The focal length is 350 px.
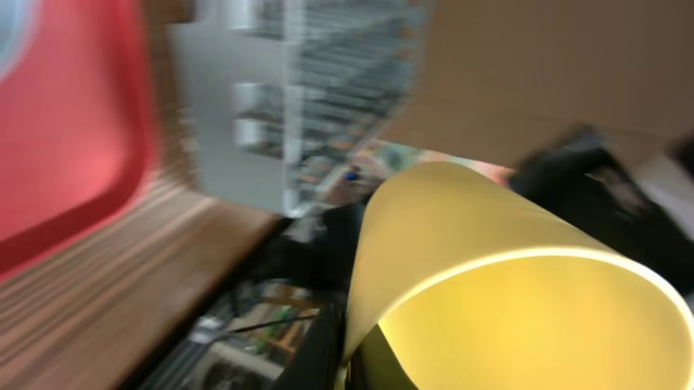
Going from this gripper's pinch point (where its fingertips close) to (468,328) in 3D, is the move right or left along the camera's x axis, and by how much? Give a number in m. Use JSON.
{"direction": "right", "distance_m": 0.042}

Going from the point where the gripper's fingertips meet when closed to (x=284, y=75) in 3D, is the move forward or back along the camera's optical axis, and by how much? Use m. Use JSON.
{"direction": "forward", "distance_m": 0.164}

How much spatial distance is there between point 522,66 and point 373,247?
0.780 m

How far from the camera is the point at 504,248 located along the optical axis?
0.211 feet

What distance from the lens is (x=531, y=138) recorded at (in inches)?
30.27

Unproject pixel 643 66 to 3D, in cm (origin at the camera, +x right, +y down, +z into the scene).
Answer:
(55.1, -24.3, 65.1)

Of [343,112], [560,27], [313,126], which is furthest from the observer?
[560,27]

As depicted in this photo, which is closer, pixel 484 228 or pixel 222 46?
pixel 484 228

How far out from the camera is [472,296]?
125 millimetres

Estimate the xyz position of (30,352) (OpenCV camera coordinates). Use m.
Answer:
(-0.216, 0.107, 0.238)

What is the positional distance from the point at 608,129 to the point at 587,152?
625 mm

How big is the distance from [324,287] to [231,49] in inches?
12.11

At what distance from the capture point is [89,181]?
23.7cm

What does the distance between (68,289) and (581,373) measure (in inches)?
12.05

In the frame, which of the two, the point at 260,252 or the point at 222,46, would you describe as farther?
the point at 260,252

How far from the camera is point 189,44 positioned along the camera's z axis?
0.895ft

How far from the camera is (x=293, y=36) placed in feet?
0.798

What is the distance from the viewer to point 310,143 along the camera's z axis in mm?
455

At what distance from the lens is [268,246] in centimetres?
49.1

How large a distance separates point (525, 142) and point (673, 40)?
29.0 cm

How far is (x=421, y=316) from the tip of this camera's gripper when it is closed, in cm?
4.6

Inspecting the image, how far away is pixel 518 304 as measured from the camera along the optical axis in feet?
0.370

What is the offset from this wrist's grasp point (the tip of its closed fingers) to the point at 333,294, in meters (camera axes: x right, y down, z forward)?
(-0.019, 0.092, 0.357)

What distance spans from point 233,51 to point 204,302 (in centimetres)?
29.2

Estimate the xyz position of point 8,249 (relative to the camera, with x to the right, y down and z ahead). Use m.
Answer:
(-0.193, 0.030, 0.198)

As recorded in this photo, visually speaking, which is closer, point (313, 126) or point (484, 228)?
point (484, 228)

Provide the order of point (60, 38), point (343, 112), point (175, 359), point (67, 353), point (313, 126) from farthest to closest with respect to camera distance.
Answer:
point (343, 112) > point (313, 126) > point (175, 359) > point (67, 353) > point (60, 38)
